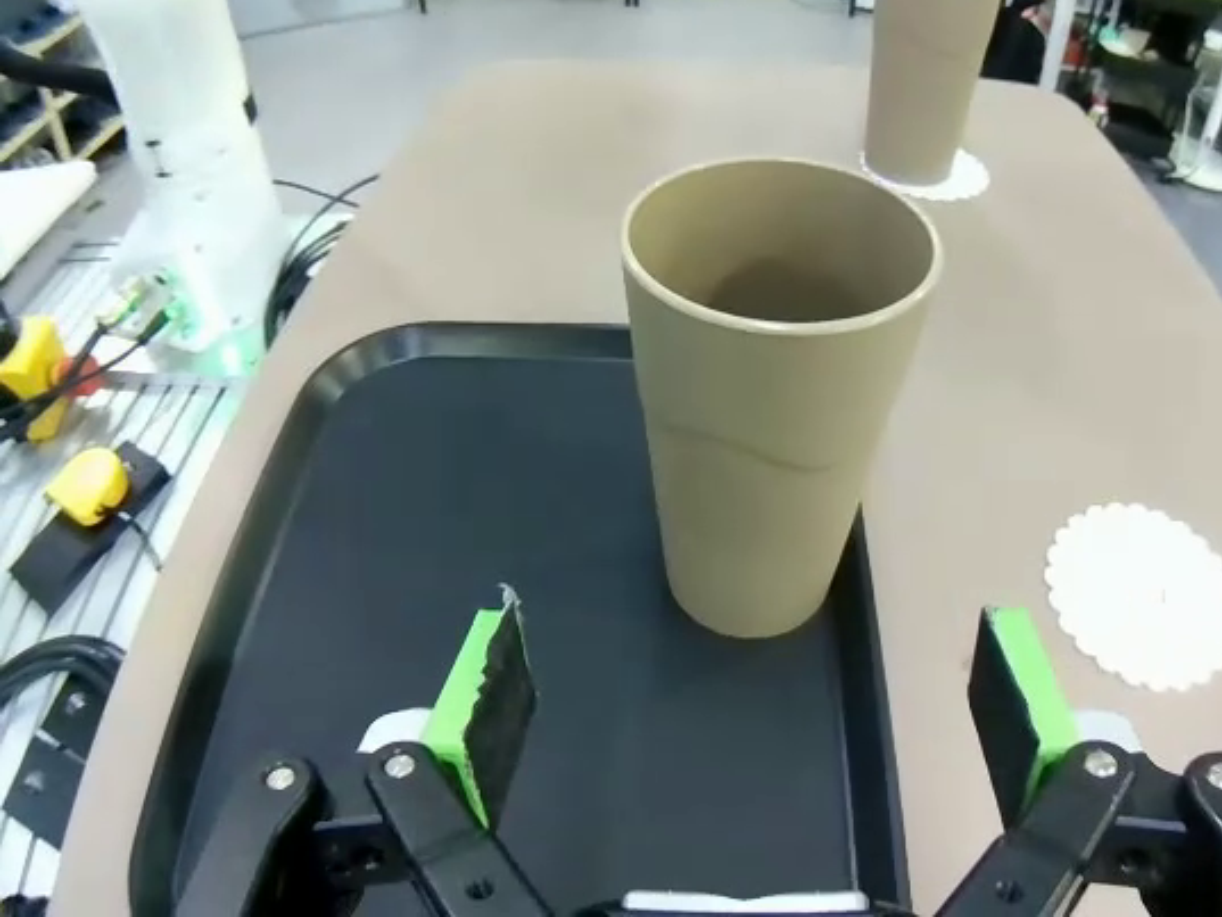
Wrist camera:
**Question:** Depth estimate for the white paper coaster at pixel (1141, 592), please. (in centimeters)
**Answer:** 32.2 cm.

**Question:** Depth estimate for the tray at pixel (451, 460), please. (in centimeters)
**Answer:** 35.8 cm.

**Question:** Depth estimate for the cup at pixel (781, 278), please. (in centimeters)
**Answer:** 26.7 cm.

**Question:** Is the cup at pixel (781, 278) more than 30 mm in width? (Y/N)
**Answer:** Y.

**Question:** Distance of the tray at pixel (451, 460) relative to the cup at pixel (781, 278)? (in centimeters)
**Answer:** 18.3 cm.

